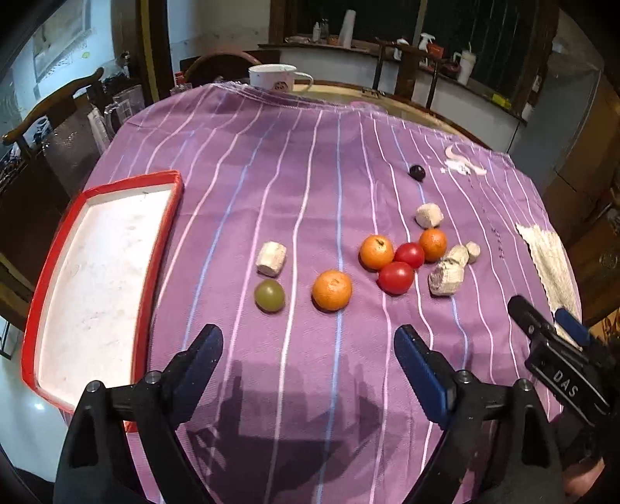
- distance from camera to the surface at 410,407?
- 6.2in
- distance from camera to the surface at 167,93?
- 46.3in
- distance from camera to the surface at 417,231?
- 10.6in
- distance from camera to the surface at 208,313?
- 7.6in
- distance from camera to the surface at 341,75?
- 46.9in
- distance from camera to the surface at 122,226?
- 9.5in
